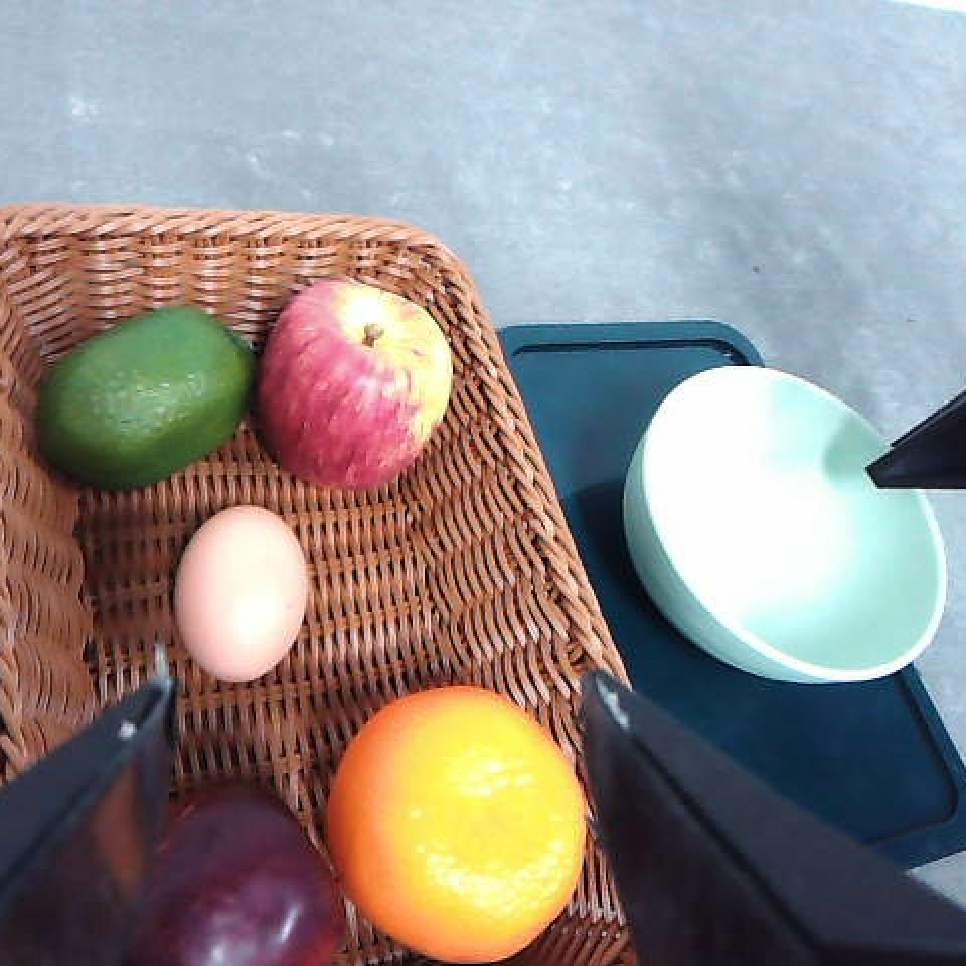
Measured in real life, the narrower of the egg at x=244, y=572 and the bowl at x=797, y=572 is the egg.
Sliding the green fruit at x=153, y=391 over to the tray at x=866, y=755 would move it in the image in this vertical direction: down.
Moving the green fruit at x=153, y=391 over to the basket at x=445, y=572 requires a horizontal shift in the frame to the right.
